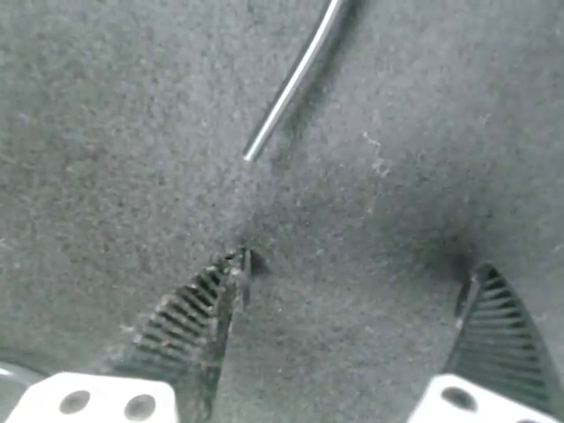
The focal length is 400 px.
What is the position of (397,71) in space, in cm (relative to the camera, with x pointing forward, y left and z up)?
(9.4, -2.8, 3.1)

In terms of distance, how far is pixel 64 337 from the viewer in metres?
0.134

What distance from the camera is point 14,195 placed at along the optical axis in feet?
0.375

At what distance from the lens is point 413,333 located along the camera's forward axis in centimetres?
12.5

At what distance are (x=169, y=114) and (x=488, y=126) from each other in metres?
0.078

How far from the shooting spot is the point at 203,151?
105mm

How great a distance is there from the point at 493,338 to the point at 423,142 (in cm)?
4.8

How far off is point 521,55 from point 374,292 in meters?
0.071

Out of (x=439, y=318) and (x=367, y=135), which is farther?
(x=439, y=318)

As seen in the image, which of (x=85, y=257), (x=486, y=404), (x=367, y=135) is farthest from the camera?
(x=85, y=257)

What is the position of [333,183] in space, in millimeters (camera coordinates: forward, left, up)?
(106, -15, 6)

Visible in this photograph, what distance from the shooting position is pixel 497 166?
3.98 inches

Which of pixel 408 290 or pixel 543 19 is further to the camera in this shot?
pixel 408 290

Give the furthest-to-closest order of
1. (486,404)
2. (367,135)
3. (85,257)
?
(85,257) > (367,135) > (486,404)

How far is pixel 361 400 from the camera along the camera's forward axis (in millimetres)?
137

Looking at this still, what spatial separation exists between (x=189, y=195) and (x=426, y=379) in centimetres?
9.7

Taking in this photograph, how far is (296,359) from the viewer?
0.431 ft

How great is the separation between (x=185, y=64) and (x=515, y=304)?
9.8cm

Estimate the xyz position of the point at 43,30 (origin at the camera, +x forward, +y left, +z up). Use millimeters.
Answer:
(96, 56, 42)

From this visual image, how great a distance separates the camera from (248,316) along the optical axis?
126 millimetres

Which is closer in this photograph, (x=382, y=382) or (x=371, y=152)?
(x=371, y=152)

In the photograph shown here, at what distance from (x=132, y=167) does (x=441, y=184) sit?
82 millimetres

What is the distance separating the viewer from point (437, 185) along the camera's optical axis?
104mm
